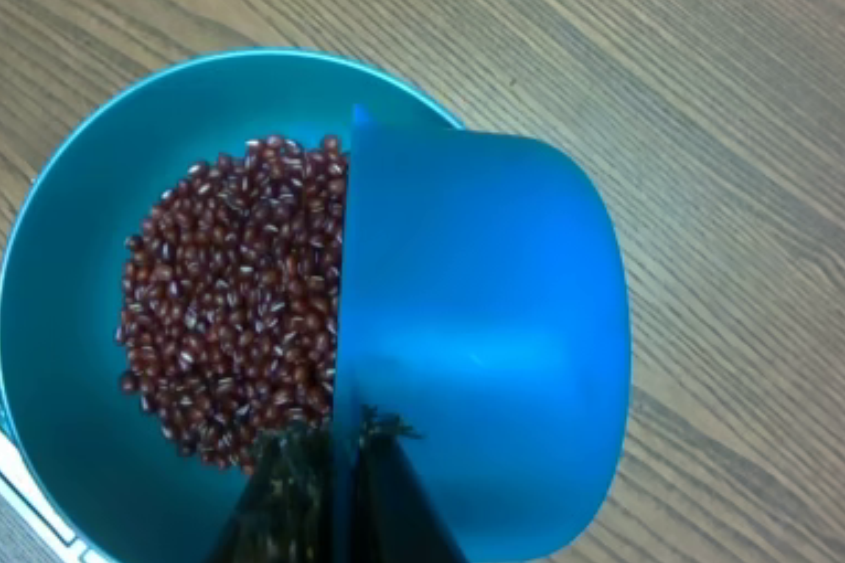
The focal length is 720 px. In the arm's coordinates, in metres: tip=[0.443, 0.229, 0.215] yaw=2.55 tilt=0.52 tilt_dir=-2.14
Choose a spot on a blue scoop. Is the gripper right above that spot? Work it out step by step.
Blue scoop: pixel (482, 334)
Where the gripper would land: (363, 324)
Offset right in the image ≈ 0.018 m
Offset up in the image ≈ 0.017 m
Image right, in the arm's axes = (cos(yaw), sin(yaw)) = (cos(2.55), sin(2.55)) = (-0.830, 0.558)
Image up, in the arm's axes = (-sin(yaw), cos(yaw)) = (-0.558, -0.830)
Move = offset right × image right + offset up × image up = 0.018 × (-0.830, 0.558) + 0.017 × (-0.558, -0.830) = (-0.024, -0.004) m
Target = tip + move = (0.443, 0.229) + (-0.024, -0.004) = (0.419, 0.225) m
Length of the move = √((-0.024)² + (-0.004)²) = 0.024 m
Lined up (within 0.02 m)? 0.024 ≥ 0.02, so no
